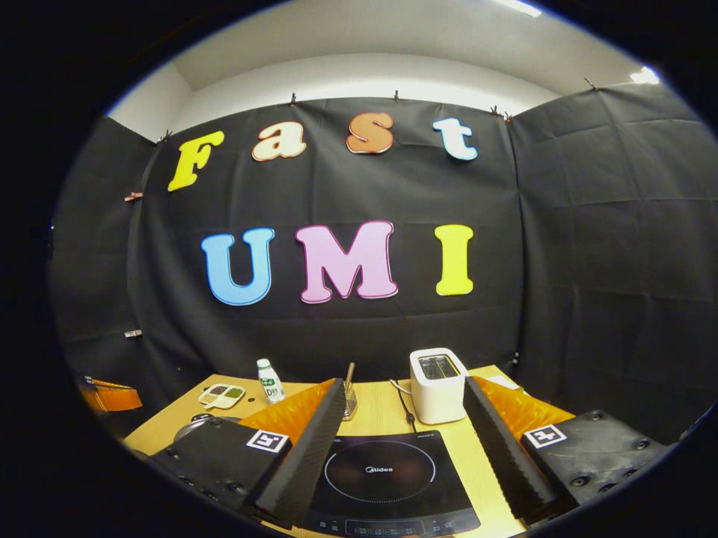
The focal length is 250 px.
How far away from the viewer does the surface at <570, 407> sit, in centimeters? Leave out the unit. 54.9
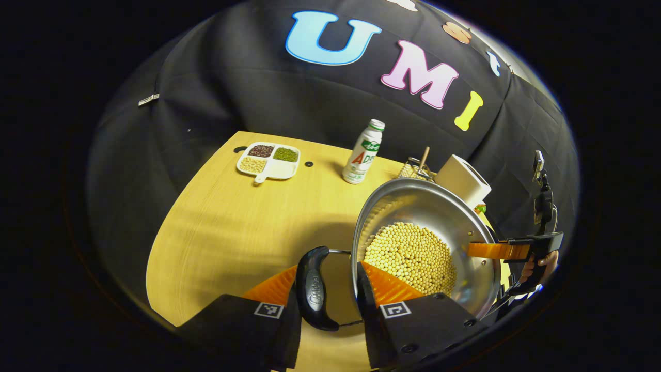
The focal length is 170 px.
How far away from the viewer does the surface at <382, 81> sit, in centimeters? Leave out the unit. 48.9
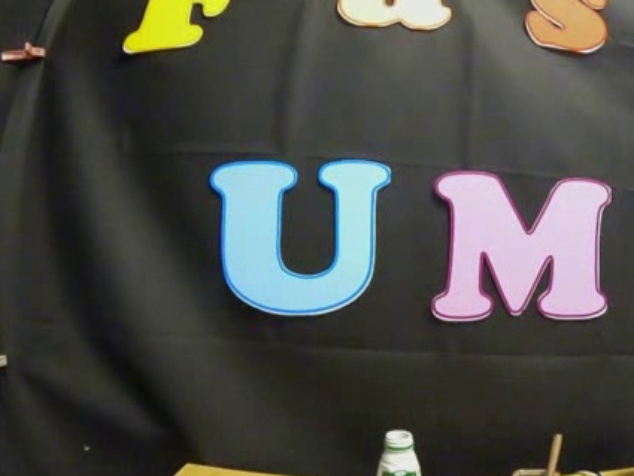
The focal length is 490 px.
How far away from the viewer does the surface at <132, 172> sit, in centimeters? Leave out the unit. 95.5
